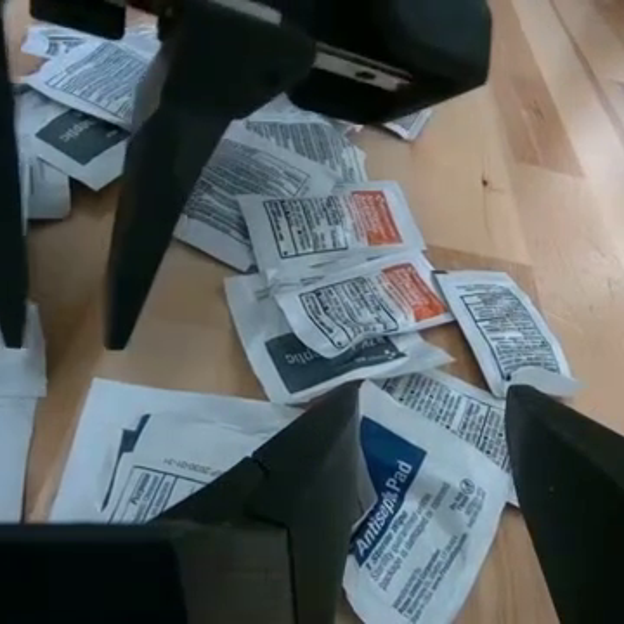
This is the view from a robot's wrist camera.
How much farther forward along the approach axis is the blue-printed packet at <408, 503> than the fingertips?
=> The blue-printed packet at <408, 503>: 1.1 centimeters.
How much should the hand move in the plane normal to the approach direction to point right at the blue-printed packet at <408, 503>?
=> Move the gripper 0.5 centimeters to the left and 3.0 centimeters down.
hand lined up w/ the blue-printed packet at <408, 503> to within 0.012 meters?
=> no
